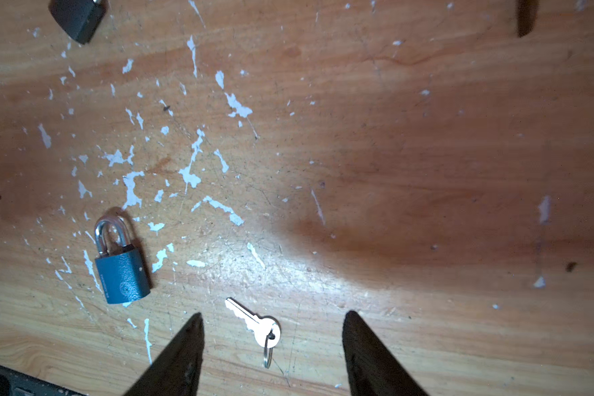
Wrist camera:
The dark padlock at (x=120, y=270) — left of the gripper or not? Write 1 for yes and 0 for no.

1

The black padlock at (x=78, y=15) — left of the gripper or not? Write 1 for yes and 0 for no.

1

Move the jaws to point at the silver key: how far each way? Use a full sentence.

In the plane perpendicular to the gripper's axis, the tool must move to align with the silver key by 0.7 cm left and 5.6 cm down.

How far past the fingertips, in the pointing direction, is the black padlock at (x=78, y=15)? Use a full sentence.

The axial distance from the jaws to the black padlock at (x=78, y=15) is 12.4 cm.

